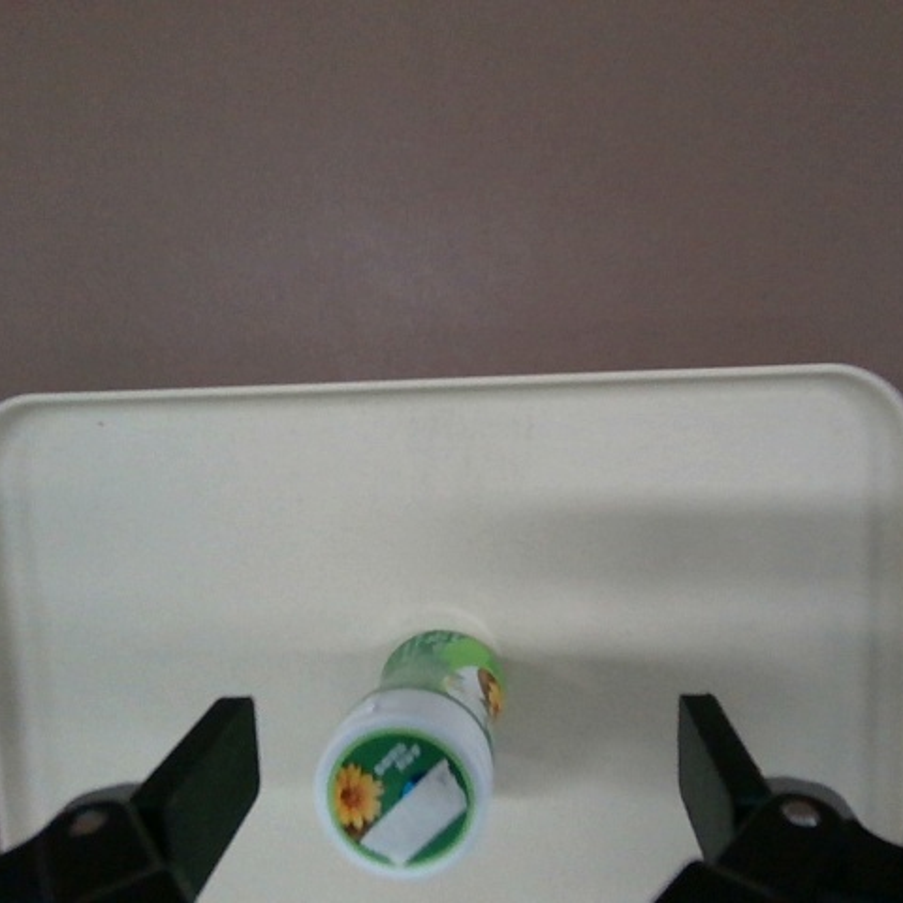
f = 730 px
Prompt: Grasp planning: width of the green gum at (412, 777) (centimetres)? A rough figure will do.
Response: 5

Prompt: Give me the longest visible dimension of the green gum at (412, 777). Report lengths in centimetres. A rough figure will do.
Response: 9

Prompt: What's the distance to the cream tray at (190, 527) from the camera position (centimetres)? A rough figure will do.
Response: 30

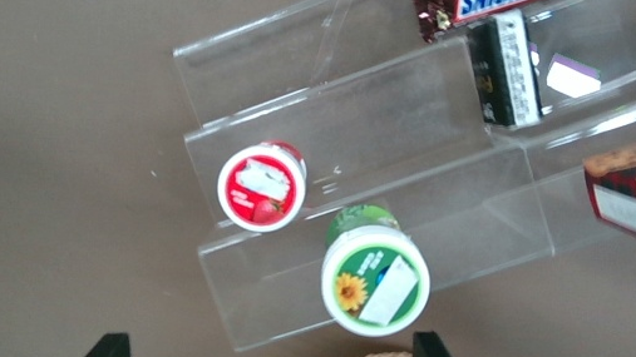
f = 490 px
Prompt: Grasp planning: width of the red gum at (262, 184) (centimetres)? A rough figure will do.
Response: 6

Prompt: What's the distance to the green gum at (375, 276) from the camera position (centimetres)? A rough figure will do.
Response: 24

